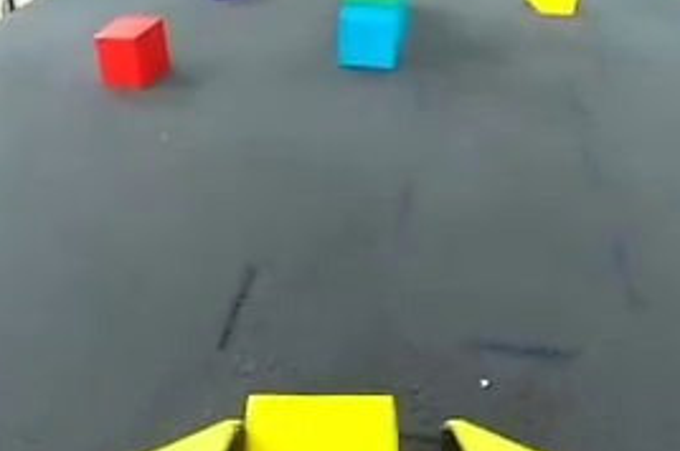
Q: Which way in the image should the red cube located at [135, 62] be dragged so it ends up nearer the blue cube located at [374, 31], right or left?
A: right
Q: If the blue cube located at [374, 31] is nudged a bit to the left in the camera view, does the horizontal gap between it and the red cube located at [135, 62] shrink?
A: yes
